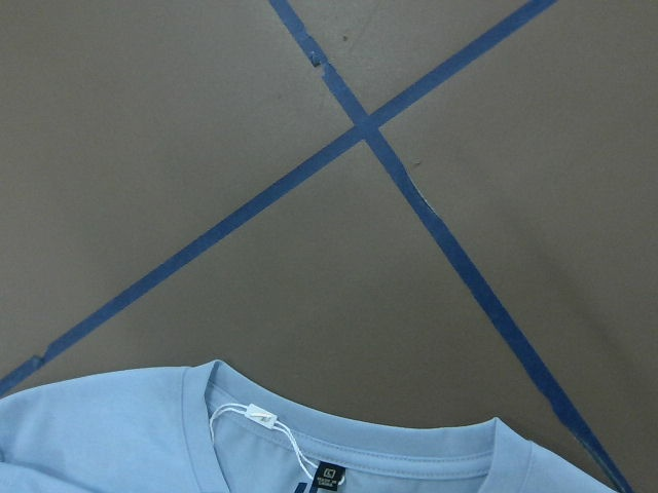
Question: Is the camera closer to pixel (36, 134) than to pixel (152, 473)? Format: JSON
Answer: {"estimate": false}

Question: Based on this photo, what's the distance between pixel (70, 225) and pixel (36, 134) (cm)? A rough figure will do. Format: JSON
Answer: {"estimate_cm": 8}

Question: For pixel (70, 225) and pixel (415, 410), whose distance to the camera is larger? Format: JSON
Answer: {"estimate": "pixel (70, 225)"}

Question: How far does pixel (221, 379) lie from the point of view of this shot (cm)? A rough figure will do. Format: JSON
Answer: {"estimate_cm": 29}

Question: Report the depth difference of pixel (3, 358) with respect to pixel (554, 321). In cm, please. A rough figure will do. Format: JSON
Answer: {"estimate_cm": 8}

